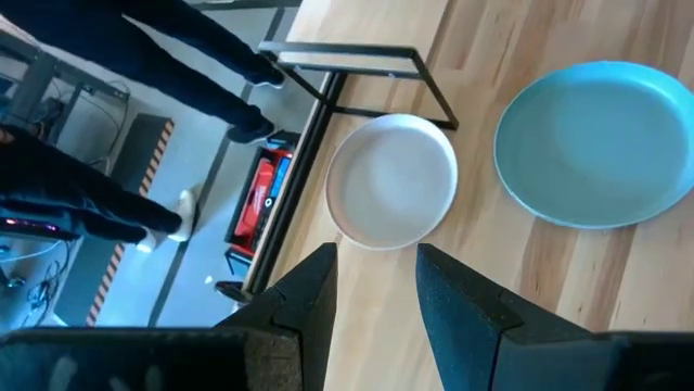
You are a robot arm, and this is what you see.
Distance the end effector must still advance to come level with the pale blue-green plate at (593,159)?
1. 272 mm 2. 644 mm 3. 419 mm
1
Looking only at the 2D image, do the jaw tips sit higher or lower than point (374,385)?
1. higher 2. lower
1
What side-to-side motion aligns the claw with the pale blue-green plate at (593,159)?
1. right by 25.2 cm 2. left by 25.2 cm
1
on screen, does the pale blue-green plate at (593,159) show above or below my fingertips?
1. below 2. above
2
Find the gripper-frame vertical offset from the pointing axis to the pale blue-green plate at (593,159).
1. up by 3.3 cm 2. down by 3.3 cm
2
